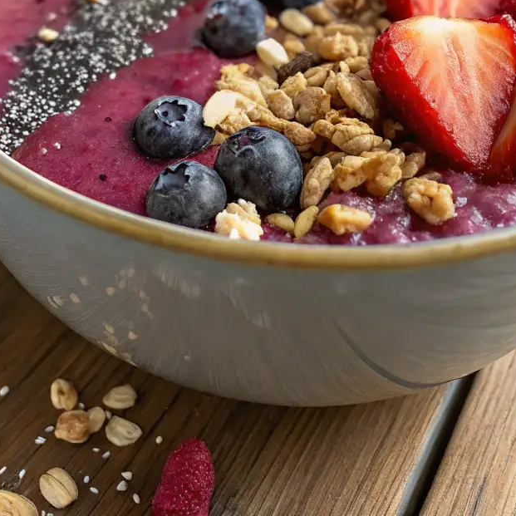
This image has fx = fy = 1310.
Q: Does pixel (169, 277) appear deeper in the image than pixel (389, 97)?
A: Nope.
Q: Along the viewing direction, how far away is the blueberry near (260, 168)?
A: 23.5cm.
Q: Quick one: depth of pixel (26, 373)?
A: 24.9cm.
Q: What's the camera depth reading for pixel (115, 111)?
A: 26.1cm.
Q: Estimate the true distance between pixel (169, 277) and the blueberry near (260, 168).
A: 3.5cm.
